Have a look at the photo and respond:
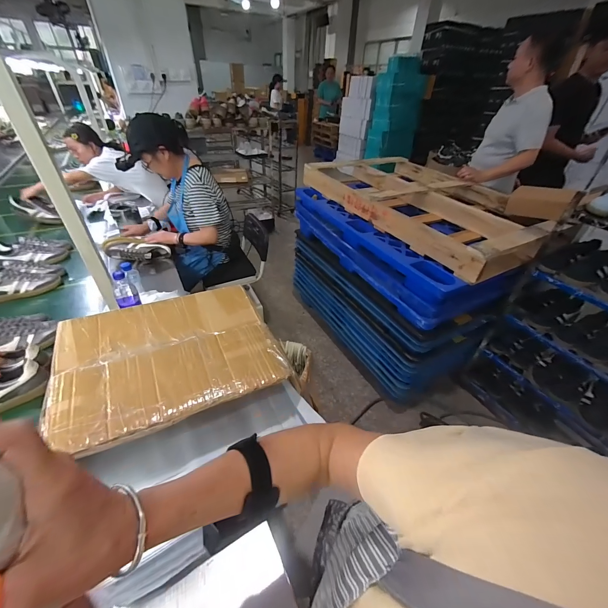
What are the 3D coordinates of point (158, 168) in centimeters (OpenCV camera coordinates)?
(-60.6, -56.5, 115.5)

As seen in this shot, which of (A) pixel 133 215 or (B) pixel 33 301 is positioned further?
(A) pixel 133 215

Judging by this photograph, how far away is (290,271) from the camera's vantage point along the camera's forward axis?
8.671 ft

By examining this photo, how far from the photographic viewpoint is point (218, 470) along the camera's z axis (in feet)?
0.811

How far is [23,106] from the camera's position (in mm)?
589

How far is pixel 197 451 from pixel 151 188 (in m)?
1.938

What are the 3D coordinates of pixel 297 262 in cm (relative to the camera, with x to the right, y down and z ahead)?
(-4.4, -29.4, 198.6)

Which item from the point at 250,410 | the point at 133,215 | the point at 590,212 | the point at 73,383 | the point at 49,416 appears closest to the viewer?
the point at 49,416

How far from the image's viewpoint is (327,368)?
1.684 meters

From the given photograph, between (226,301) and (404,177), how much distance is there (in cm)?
197.3

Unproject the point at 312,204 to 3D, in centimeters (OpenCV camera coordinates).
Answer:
(5.1, -60.8, 169.6)

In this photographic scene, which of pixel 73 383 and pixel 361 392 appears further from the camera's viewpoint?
pixel 361 392

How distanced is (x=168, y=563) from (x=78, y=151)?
2175 millimetres

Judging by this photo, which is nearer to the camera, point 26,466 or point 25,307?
point 26,466

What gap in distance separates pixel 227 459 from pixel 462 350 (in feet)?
5.016

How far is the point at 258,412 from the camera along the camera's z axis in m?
0.585

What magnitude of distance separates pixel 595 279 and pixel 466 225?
568mm

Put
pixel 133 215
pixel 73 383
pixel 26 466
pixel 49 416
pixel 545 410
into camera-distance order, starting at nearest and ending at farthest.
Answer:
pixel 26 466, pixel 49 416, pixel 73 383, pixel 545 410, pixel 133 215

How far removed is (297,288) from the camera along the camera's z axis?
2114 millimetres

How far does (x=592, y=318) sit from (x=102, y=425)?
1760 millimetres

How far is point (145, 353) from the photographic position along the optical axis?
0.512 m

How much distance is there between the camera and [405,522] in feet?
0.633

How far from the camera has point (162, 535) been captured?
0.206 meters
